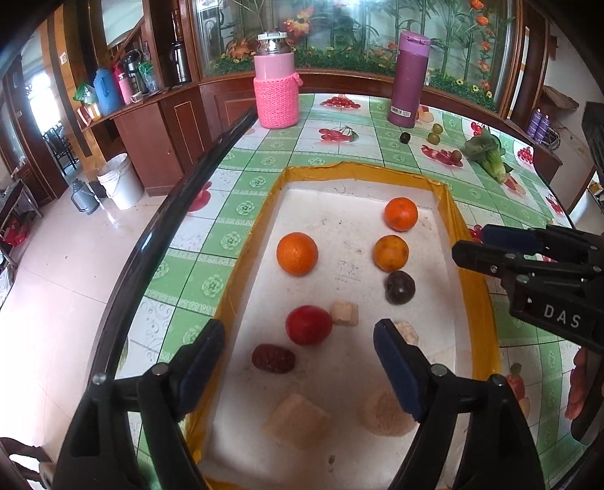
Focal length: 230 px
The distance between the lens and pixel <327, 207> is 24.5 cm.
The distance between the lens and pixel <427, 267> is 19.8 cm.
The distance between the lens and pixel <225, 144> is 33.2 cm.
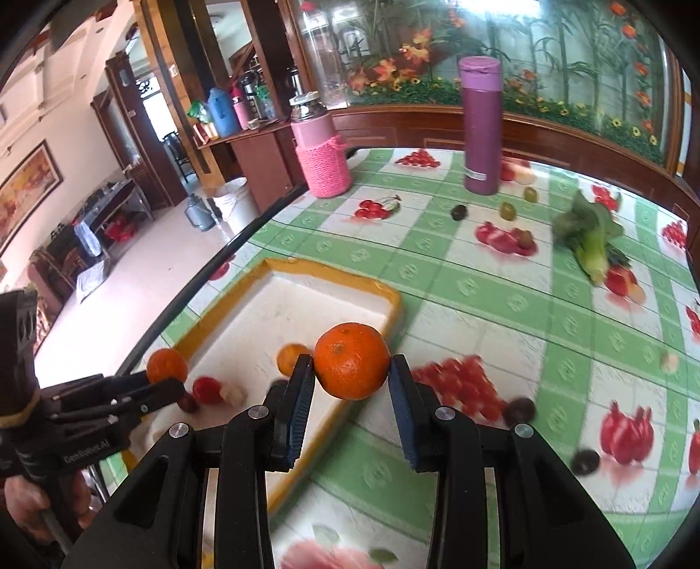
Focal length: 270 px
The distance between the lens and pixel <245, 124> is 130.0 cm.
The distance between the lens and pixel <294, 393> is 8.8 cm.
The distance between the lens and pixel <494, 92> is 24.5 cm.
